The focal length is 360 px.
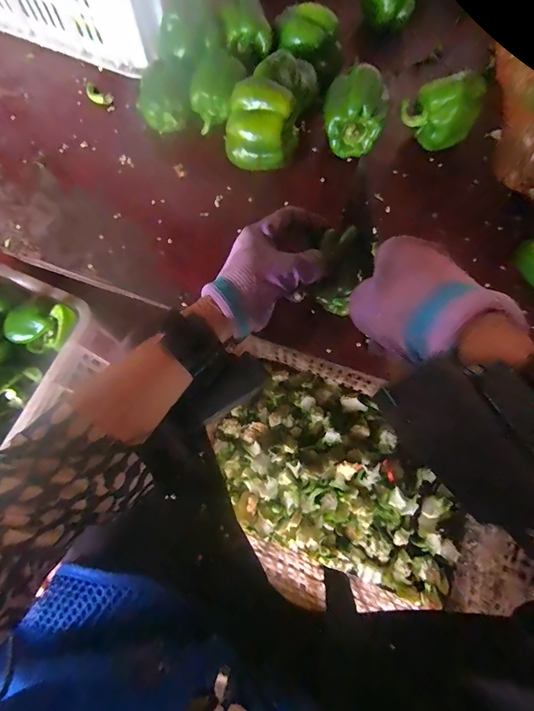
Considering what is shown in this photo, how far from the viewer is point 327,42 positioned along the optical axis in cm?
46.9

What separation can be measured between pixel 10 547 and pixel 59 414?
79 millimetres

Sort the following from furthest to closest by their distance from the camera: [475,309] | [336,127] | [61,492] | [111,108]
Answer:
1. [111,108]
2. [336,127]
3. [61,492]
4. [475,309]

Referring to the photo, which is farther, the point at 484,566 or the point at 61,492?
the point at 484,566

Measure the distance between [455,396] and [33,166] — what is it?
529 mm

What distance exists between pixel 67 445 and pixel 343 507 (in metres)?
0.50

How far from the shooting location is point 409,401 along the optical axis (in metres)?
0.18

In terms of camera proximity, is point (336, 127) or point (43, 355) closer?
point (336, 127)

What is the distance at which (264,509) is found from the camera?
63.1cm

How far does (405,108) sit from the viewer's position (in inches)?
17.04

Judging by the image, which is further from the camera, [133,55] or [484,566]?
[484,566]

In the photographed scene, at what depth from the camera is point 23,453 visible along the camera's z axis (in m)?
0.23

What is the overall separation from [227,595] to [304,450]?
1.077 feet

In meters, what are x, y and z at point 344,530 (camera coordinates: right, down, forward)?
(0.135, 0.308, 0.635)

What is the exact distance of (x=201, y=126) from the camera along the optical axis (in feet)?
1.46

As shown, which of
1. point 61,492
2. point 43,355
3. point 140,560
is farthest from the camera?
point 43,355

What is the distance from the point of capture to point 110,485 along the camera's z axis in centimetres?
25.5

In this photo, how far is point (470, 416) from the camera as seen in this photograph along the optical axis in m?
0.16

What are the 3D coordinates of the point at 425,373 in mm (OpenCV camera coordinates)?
(77, 9, 176)

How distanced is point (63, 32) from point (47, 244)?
366mm

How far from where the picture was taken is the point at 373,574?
626 millimetres

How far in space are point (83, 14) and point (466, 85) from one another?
0.50 meters

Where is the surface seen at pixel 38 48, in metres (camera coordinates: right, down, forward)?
(-0.349, -0.470, 0.553)
